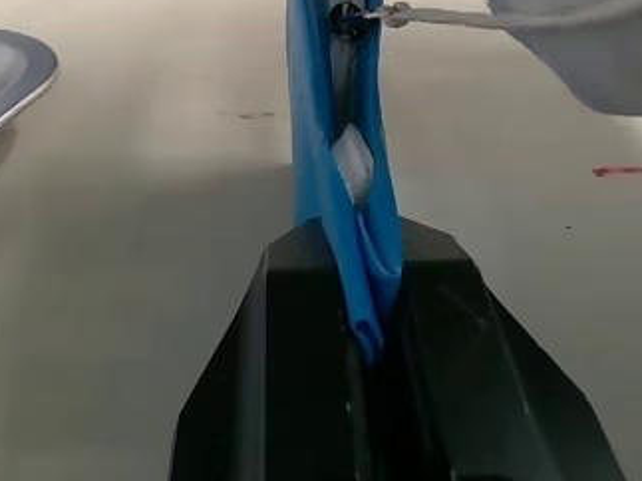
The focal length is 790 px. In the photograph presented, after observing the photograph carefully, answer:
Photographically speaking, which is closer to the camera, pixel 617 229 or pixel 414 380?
pixel 414 380

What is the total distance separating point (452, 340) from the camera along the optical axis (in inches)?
2.65

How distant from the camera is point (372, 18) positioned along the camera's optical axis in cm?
10.8

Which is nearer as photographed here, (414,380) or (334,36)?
(414,380)

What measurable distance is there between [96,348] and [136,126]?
11.3 centimetres

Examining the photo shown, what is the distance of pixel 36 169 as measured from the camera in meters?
0.244

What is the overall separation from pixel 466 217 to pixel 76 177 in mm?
120

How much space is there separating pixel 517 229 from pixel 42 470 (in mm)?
140

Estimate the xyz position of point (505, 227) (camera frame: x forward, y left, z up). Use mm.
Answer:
(226, -52, 4)

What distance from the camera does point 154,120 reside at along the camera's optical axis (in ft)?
0.900

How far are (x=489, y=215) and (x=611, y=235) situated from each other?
33mm

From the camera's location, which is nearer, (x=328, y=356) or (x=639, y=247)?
(x=328, y=356)

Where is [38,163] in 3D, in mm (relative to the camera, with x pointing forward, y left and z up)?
(248, 92, 25)

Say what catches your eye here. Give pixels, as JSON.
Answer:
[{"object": "pack", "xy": [336, 116]}]

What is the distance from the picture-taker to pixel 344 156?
86 mm

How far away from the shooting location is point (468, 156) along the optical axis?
260mm

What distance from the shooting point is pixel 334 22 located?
4.33 inches

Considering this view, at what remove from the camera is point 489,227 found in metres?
0.226
